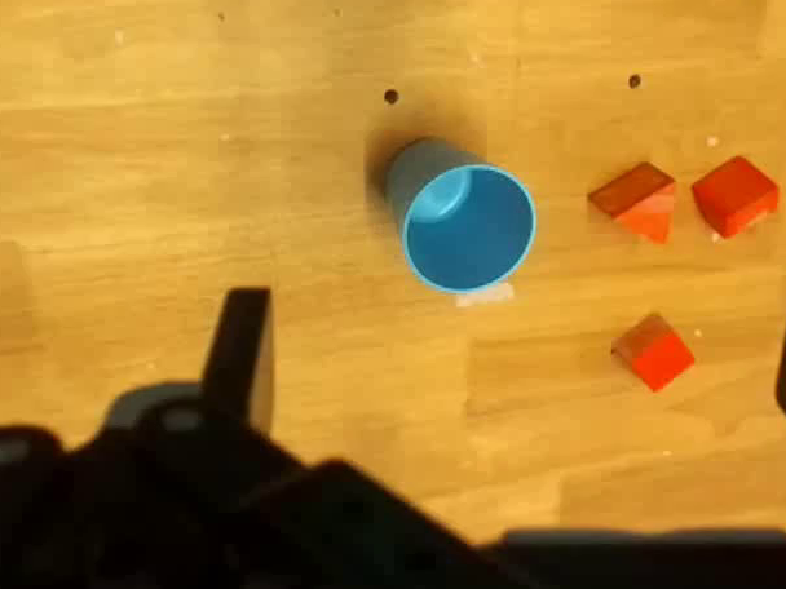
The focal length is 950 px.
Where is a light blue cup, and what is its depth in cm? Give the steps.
Pixel: (463, 209)
Edges: (385, 187), (524, 256)
Span in pixels = √((524 − 385)² + (256 − 187)²) = 155 px
Actual span ≈ 9.2 cm
Depth = focal length × actual span ÷ span in pixels = 950 × 9.2 ÷ 155 = 56.4 cm
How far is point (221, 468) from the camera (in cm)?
10.4
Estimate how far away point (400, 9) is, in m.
0.56
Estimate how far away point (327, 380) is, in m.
0.64
